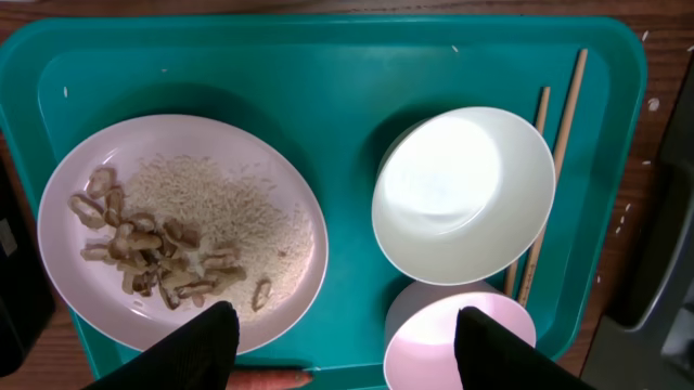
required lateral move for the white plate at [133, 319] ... left
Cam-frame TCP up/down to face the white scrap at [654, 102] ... up
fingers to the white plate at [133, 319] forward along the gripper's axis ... 0.124 m
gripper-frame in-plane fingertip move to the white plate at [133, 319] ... 0.161 m to the left; 0.127 m down
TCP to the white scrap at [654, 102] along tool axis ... 0.197 m
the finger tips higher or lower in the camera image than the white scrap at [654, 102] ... lower
